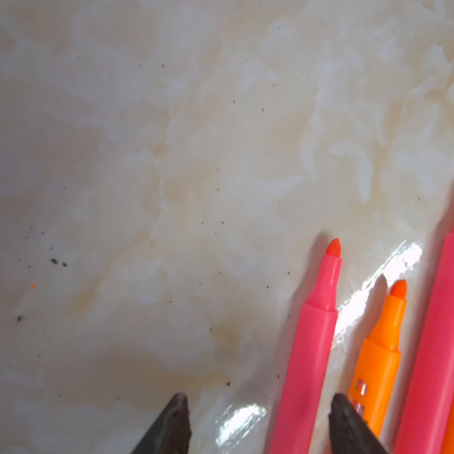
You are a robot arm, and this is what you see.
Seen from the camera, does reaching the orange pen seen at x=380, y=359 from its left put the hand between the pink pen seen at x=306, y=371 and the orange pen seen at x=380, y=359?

Yes

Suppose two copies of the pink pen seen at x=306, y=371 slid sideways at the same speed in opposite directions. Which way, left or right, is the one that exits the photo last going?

Left

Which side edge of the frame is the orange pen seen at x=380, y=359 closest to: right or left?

Right

